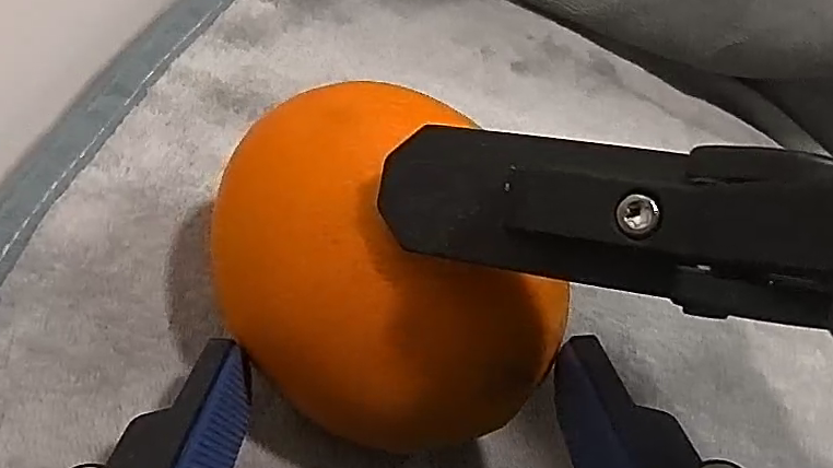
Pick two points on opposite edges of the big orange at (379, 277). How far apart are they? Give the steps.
Physical size ≈ 6.9 cm
Edges: (279, 105), (474, 438)
Size in pixels = √((474 − 279)² + (438 − 105)²) = 386 px
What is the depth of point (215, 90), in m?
0.182
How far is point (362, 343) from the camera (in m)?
0.104
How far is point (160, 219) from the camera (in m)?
0.148
